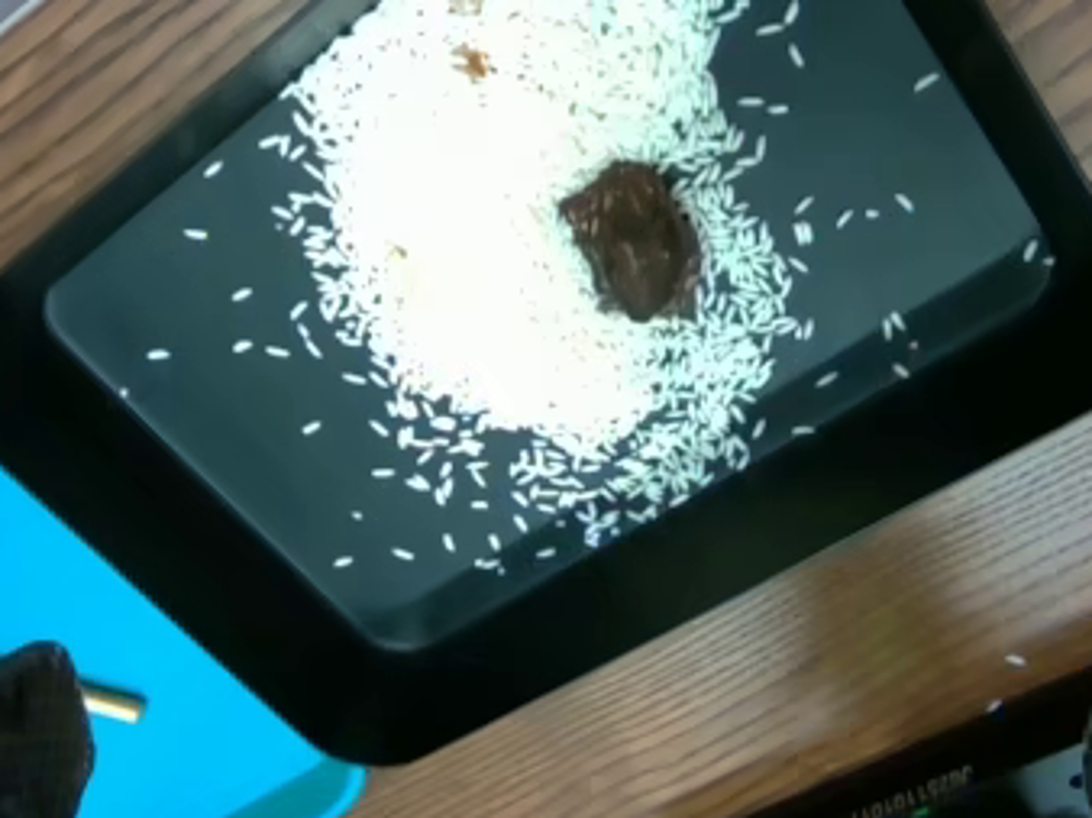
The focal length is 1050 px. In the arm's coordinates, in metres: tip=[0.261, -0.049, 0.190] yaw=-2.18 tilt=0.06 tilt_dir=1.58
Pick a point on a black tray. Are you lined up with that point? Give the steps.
Black tray: pixel (392, 648)
Where the gripper would land: (622, 116)
Offset right in the picture ≈ -0.075 m
Offset up in the picture ≈ -0.185 m
Picture right, in the arm's axes = (cos(yaw), sin(yaw)) = (cos(-2.18), sin(-2.18)) = (-0.572, -0.820)
Picture up, in the arm's axes = (-sin(yaw), cos(yaw)) = (0.820, -0.572)
Move = offset right · picture right + offset up · picture up = -0.075 · (-0.572, -0.820) + (-0.185) · (0.820, -0.572) = (-0.109, 0.167) m
Target = tip + move = (0.261, -0.049) + (-0.109, 0.167) = (0.152, 0.118) m
Length of the move = √((-0.109)² + 0.167²) = 0.199 m
Lined up (within 0.02 m)? 0.199 ≥ 0.02, so no
